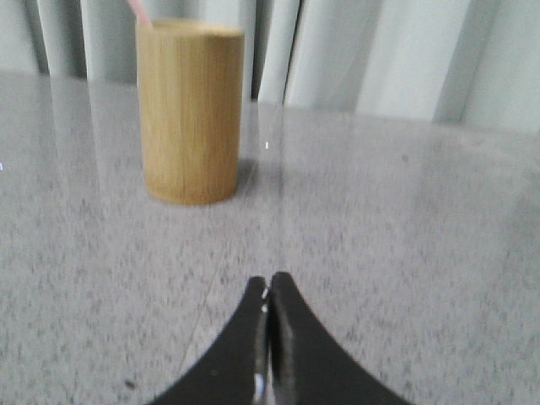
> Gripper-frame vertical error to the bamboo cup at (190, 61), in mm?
The gripper should go 55 mm up.
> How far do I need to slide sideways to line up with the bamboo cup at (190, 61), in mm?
My estimate is 57 mm to the left.
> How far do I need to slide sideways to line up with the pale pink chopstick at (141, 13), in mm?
My estimate is 95 mm to the left.
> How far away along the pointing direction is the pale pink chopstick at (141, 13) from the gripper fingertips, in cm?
Approx. 22.8 cm.
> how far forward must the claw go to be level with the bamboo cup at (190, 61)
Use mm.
Around 200 mm forward.
